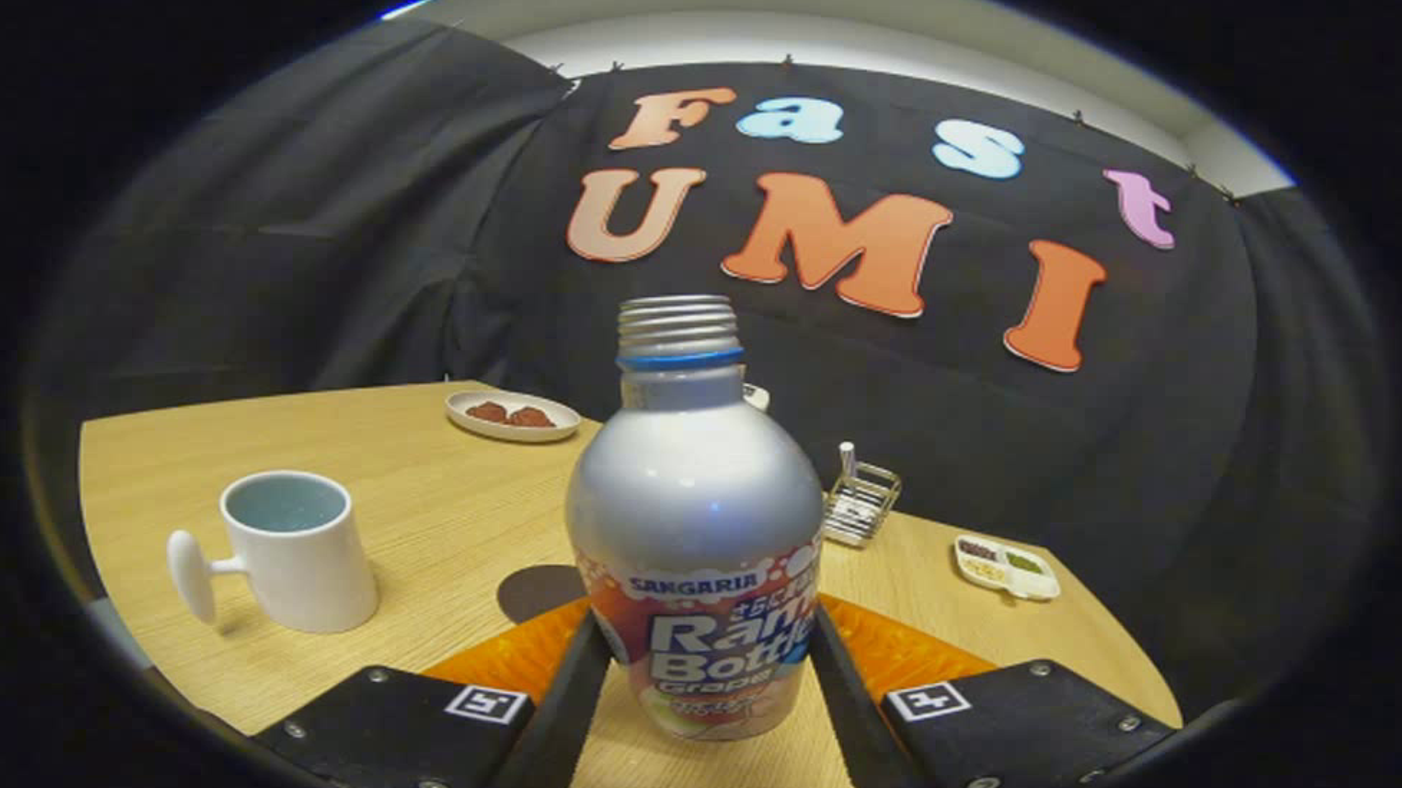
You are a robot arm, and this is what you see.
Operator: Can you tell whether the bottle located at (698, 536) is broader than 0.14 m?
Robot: no
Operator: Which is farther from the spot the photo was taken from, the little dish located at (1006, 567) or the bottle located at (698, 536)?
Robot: little dish
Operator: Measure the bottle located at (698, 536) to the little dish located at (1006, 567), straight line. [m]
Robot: 0.589
